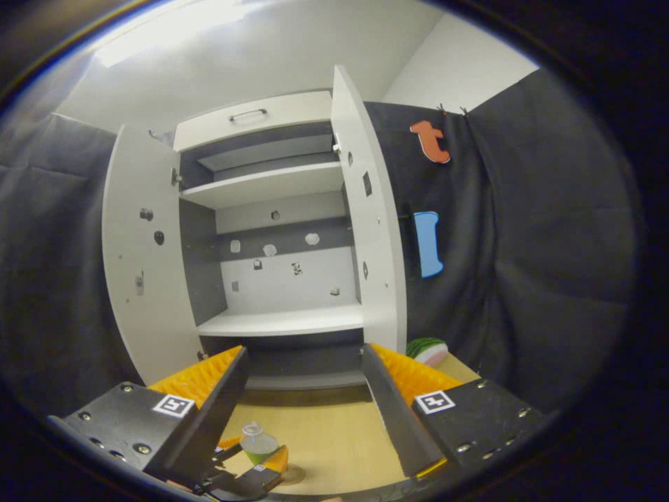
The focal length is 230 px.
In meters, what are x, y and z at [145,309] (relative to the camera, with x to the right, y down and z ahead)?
(-0.379, 0.135, 0.319)

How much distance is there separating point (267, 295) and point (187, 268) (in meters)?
0.336

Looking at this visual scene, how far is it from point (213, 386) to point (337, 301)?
0.743 m

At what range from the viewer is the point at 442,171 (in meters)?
0.915

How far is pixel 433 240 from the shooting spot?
36.66 inches

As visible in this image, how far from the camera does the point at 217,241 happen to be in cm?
75.7

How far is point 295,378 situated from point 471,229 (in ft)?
3.407

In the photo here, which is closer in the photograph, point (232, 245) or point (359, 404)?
point (359, 404)

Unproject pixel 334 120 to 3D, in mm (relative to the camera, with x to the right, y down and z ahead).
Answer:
(12, -375, 479)

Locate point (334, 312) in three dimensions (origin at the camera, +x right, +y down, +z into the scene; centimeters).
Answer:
(0.2, 22.2, 69.4)

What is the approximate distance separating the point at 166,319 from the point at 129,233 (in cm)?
23.8

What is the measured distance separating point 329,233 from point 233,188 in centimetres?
37.3

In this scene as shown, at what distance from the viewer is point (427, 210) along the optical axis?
0.922 meters

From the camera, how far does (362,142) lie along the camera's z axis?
30.5 centimetres

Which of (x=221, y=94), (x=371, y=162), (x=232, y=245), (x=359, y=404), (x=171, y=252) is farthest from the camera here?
(x=221, y=94)

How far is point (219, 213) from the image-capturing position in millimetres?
757

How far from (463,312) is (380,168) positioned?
102.6 centimetres

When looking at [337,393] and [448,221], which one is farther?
[448,221]

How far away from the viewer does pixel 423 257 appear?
0.935 metres

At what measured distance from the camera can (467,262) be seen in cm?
94.0

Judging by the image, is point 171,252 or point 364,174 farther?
point 171,252

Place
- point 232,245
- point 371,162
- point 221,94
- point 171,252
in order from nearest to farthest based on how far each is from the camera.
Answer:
1. point 371,162
2. point 171,252
3. point 232,245
4. point 221,94

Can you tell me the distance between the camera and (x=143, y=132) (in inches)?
12.13
